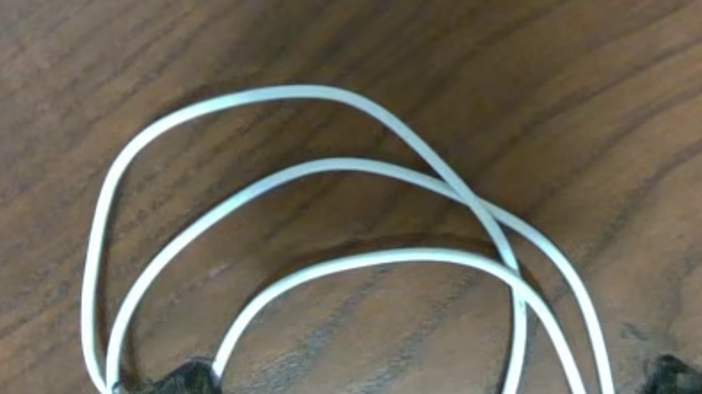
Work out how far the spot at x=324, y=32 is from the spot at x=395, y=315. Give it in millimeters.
76 millimeters
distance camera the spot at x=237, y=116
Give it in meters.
0.157 meters
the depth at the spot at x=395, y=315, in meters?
0.149 meters
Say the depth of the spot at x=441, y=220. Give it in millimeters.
148 millimeters
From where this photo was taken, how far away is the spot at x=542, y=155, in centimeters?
14.5 centimeters
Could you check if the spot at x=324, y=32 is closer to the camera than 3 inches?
No
